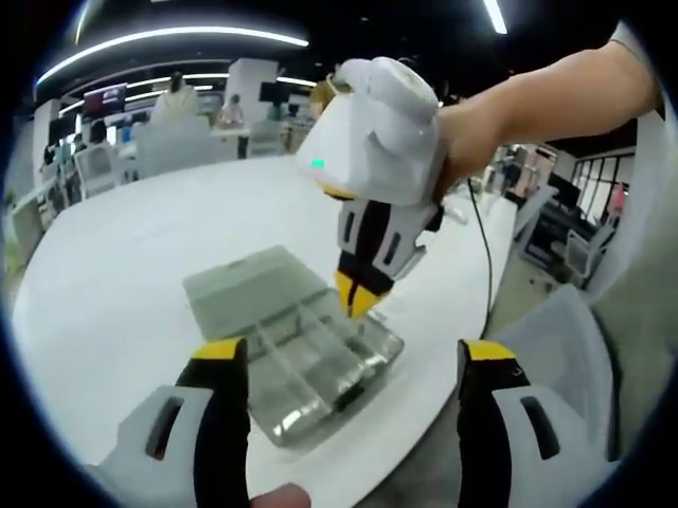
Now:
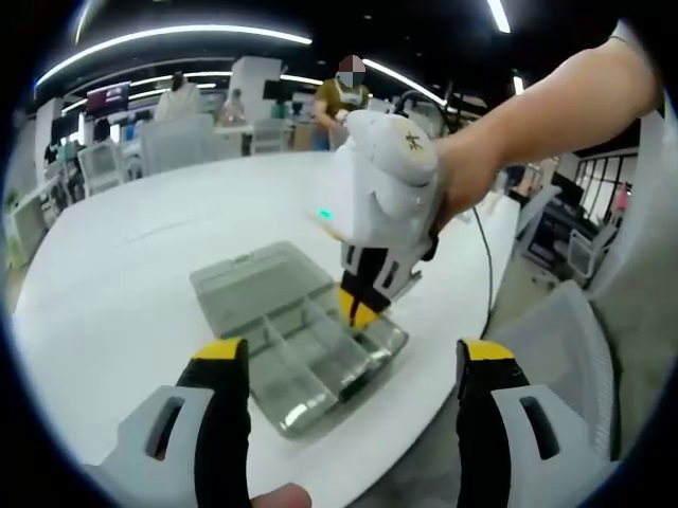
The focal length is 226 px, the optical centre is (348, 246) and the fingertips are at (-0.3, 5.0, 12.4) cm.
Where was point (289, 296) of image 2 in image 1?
[283, 303]
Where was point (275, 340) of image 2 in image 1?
[268, 347]
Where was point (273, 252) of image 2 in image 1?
[267, 257]
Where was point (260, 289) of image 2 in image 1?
[253, 295]
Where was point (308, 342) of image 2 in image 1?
[302, 349]
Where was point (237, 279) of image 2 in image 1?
[231, 285]
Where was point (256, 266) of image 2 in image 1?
[250, 271]
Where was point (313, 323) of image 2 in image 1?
[306, 330]
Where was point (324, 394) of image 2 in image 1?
[318, 402]
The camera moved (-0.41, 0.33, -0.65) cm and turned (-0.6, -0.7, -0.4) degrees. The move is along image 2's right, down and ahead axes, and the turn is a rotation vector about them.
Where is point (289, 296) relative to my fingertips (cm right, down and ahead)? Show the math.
Same point in image 1: (283, 303)
Lens distortion: small
With the camera's turn undone = (283, 303) rotated by (0.6, 0.7, 0.4) degrees = (286, 300)
Parallax in y = 300 - 296 = 4 px, too small to triangulate
Depth by eye ≈ 28.9 cm
Right of the camera ≈ -7.9 cm
Down from the camera ≈ 6.7 cm
Offset = (right, down, depth) - fingertips = (-7.9, 6.7, 28.9) - (-0.3, 5.0, 12.4) = (-7.6, 1.7, 16.5) cm
Is that point where the fingertips would close? no
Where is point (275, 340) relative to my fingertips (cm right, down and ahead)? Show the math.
Same point in image 1: (268, 347)
Lens distortion: too large to triangulate
Depth by eye ≈ 20.8 cm
Right of the camera ≈ -7.5 cm
Down from the camera ≈ 9.6 cm
Offset = (right, down, depth) - fingertips = (-7.5, 9.6, 20.8) - (-0.3, 5.0, 12.4) = (-7.2, 4.6, 8.4) cm
Is that point where the fingertips would close? no
